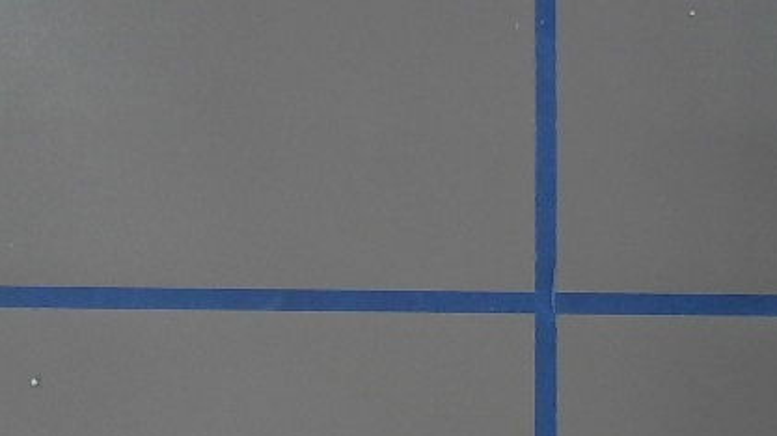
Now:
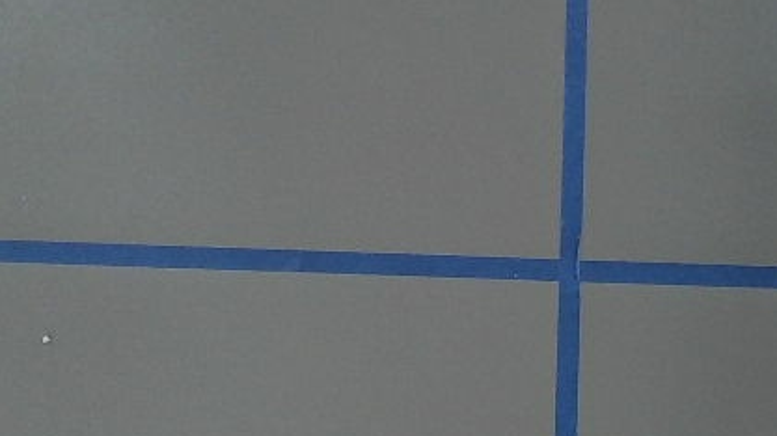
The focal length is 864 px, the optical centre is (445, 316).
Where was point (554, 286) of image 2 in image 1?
[530, 318]
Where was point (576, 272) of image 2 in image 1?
[552, 305]
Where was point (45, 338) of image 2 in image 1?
[33, 381]
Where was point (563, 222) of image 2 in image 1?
[538, 256]
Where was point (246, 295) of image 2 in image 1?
[230, 334]
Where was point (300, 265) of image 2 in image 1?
[282, 304]
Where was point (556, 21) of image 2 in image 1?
[526, 60]
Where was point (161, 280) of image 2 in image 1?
[146, 321]
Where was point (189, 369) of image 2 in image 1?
[175, 409]
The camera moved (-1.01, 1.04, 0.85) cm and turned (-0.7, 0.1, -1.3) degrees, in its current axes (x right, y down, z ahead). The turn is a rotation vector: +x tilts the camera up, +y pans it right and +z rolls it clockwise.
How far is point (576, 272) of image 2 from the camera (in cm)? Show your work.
In image 1: (552, 305)
Lens distortion: small
Corrected for the turn = (552, 305) rotated by (0.7, -0.1, 1.3) degrees = (551, 297)
Disparity in x = 551 − 576 = -25 px
Pixels from centre = 551 − 445 = 106 px
Depth = (focal length × move right − pixels from centre × move ahead) ÷ disparity = (864 × (-1.01) − 106 × 0.85) ÷ (-25) = (-872.64 − 90.1) ÷ (-25) = -962.74 ÷ (-25) = 38.5 cm
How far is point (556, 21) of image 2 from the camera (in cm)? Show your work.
In image 1: (526, 60)
Lens distortion: small
Corrected for the turn = (526, 60) rotated by (0.7, -0.1, 1.3) degrees = (531, 50)
Disparity in y = 50 − 21 = 29 px
Pixels from centre = 50 − 316 = -266 px
Depth = (focal length × move down − pixels from centre × move ahead) ÷ disparity = (864 × 1.04 − (-266) × 0.85) ÷ 29 = (898.56 − (-226.1)) ÷ 29 = 1124.66 ÷ 29 = 38.8 cm
